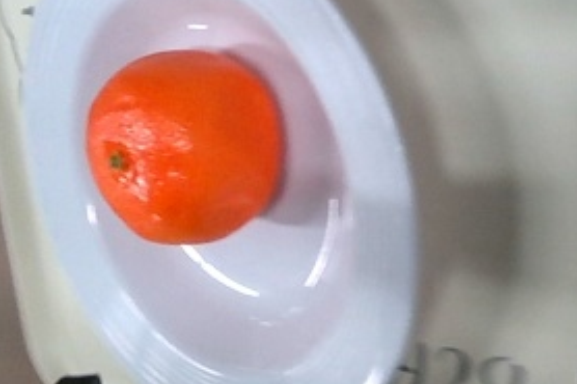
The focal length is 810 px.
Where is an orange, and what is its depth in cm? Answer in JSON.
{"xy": [185, 146], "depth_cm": 28.4}
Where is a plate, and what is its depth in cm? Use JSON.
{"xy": [351, 275], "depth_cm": 31.0}
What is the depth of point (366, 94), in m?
0.276
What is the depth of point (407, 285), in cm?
28.4
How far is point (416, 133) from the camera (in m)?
0.290
